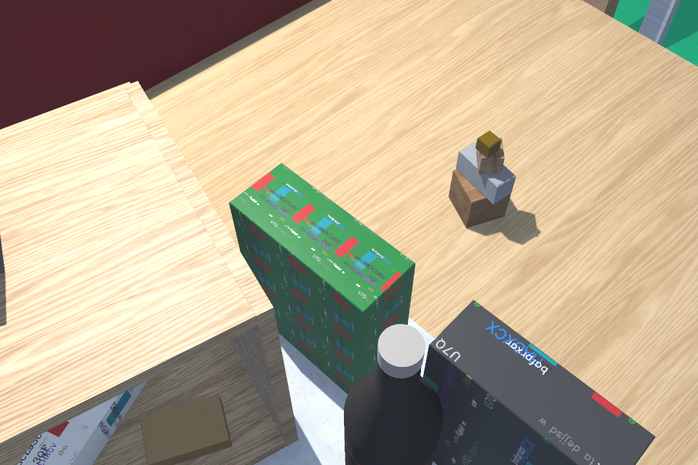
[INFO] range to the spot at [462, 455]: 63.5 cm.
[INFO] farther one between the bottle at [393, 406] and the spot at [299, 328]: The spot at [299, 328].
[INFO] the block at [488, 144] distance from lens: 77.3 cm.
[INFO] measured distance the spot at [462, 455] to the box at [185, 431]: 26.6 cm.
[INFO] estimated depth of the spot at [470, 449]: 61.4 cm.
